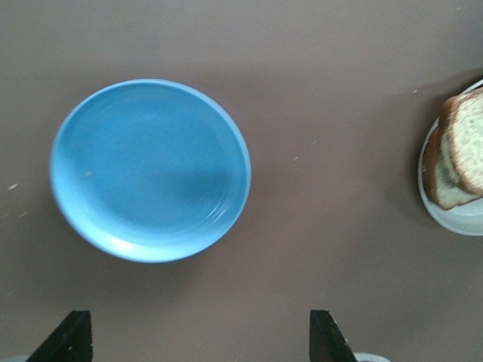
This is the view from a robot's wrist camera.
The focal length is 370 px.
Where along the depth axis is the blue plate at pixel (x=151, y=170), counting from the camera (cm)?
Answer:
39.3 cm
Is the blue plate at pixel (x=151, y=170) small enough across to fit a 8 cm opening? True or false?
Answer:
false
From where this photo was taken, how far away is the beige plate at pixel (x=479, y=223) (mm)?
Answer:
446 mm
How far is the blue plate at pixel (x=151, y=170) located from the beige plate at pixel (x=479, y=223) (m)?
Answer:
0.397 m
